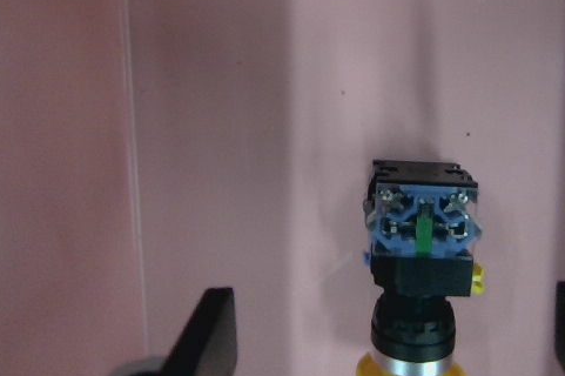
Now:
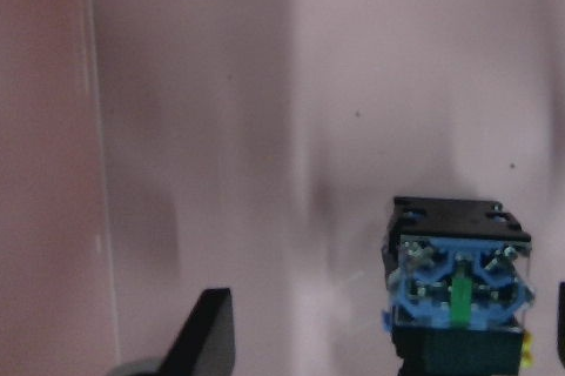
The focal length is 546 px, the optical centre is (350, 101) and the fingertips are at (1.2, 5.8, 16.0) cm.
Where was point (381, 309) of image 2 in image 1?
[363, 254]
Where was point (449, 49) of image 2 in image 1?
[416, 40]
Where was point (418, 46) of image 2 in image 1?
[392, 37]
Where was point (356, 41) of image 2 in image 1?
[342, 33]
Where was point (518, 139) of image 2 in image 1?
[472, 112]
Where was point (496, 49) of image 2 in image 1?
[453, 40]
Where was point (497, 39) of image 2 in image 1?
[454, 32]
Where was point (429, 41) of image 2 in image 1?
[400, 33]
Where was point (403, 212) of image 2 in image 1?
[379, 169]
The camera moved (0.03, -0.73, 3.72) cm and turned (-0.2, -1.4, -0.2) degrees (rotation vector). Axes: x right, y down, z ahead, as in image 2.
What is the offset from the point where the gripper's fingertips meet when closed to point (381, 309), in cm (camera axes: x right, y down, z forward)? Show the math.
Match in image 1: (363, 254)
Lens distortion: small
Corrected for the turn = (363, 254) rotated by (0.2, 1.4, 0.2) degrees = (376, 252)
Shift in y = 252 - 309 = -57 px
Pixels from centre = 252 - 101 = 151 px
Depth = (focal length * move down - pixels from centre * move ahead) / shift = (546 * (-0.73) - 151 * 3.72) / (-57) = (-398.58 - 561.72) / (-57) = -960.3 / (-57) = 16.8 cm
Right of the camera = (x - centre x) * depth / focal length = (381 - 350) * 16.8 / 546 = 1.0 cm
Down from the camera = (y - centre y) * depth / focal length = (309 - 101) * 16.8 / 546 = 6.4 cm
Offset = (right, down, depth) - fingertips = (1.0, 6.4, 16.8) - (1.2, 5.8, 16.0) = (-0.2, 0.6, 0.8) cm
Between the fingers? maybe
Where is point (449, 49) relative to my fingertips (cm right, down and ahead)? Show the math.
Match in image 1: (416, 40)
Lens distortion: small
Corrected for the turn = (416, 40) rotated by (0.2, 1.4, 0.2) degrees = (430, 38)
Shift in x = 430 - 449 = -19 px
Pixels from centre = 430 - 350 = 80 px
Depth = (focal length * move right - pixels from centre * move ahead) / shift = (546 * 0.03 - 80 * 3.72) / (-19) = (16.38 - 297.6) / (-19) = -281.22 / (-19) = 14.8 cm
Right of the camera = (x - centre x) * depth / focal length = (449 - 350) * 14.8 / 546 = 2.7 cm
Down from the camera = (y - centre y) * depth / focal length = (49 - 101) * 14.8 / 546 = -1.4 cm
Offset = (right, down, depth) - fingertips = (2.7, -1.4, 14.8) - (1.2, 5.8, 16.0) = (1.5, -7.2, -1.2) cm
Between the fingers? no
